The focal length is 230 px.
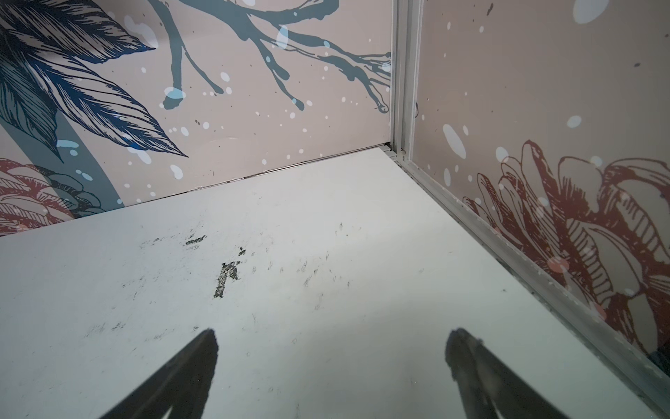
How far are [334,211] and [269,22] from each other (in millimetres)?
305

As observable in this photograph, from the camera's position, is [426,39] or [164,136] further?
[164,136]

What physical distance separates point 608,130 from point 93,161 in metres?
0.68

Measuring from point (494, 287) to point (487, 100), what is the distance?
0.21 metres

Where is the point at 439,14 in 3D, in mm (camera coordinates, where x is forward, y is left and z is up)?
(339, -152, 258)

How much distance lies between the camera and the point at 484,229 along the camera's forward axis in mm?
341

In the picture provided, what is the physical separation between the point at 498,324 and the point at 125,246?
1.483 ft

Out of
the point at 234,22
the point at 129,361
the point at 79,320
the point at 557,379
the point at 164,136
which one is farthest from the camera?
the point at 164,136

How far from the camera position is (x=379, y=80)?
18.01 inches

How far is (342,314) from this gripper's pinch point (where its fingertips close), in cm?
13.2

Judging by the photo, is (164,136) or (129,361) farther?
(164,136)

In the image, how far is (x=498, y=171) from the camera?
1.004ft

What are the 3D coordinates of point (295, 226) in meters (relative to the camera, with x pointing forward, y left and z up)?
(0.322, 0.053, -0.026)

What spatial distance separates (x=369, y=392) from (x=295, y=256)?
5.86 inches

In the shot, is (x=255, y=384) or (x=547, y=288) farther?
(x=547, y=288)

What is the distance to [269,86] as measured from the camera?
42.2 centimetres

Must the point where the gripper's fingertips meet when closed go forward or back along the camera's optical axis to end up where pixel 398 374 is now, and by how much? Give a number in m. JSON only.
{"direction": "forward", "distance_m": 0.083}

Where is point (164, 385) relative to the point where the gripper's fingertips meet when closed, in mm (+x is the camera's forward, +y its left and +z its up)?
(-28, 47, 3)

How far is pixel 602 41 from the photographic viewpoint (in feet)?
0.60

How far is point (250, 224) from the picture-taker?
1.104 feet

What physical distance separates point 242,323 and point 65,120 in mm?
442

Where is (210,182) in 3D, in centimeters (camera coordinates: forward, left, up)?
(47.5, 25.1, 4.4)

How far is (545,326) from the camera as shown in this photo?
0.624 ft

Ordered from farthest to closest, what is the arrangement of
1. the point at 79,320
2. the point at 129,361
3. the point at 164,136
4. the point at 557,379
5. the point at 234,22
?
the point at 164,136, the point at 234,22, the point at 79,320, the point at 129,361, the point at 557,379

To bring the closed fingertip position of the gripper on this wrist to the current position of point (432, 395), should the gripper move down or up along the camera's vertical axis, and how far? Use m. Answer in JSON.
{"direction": "down", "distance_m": 0.074}

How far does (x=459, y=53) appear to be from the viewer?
32.2cm

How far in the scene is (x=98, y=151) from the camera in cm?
40.7
